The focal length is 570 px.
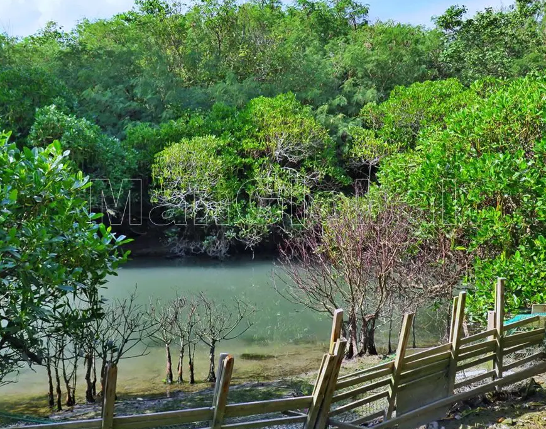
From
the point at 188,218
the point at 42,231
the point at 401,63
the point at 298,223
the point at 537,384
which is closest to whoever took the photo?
the point at 42,231

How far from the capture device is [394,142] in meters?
18.0

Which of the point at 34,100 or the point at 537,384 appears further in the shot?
the point at 34,100

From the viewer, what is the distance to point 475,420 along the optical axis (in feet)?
15.0

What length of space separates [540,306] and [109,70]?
62.3 feet

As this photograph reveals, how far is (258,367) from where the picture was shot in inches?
357

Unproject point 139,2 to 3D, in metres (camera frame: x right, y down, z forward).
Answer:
(-6.03, -9.61, 25.44)

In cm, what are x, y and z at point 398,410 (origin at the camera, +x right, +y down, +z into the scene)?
(96, 150, 438)

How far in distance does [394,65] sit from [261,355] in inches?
623

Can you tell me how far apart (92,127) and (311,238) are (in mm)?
8797

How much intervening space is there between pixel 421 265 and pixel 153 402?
4.30m

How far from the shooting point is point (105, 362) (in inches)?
254

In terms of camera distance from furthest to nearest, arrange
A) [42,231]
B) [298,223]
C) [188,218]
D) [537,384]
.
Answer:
[188,218], [298,223], [537,384], [42,231]

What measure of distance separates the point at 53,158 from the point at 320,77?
18.0 m

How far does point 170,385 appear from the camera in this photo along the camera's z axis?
26.6 feet

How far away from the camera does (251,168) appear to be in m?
17.9

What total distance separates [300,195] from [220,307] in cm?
579

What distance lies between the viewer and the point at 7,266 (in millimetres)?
3802

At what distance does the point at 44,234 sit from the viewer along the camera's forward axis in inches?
162

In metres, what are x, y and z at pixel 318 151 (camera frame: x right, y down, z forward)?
(1.44, -2.02, 18.02)

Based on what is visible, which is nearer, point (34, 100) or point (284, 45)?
point (34, 100)

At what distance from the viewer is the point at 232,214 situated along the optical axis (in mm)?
16879

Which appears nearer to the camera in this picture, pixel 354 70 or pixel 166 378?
pixel 166 378
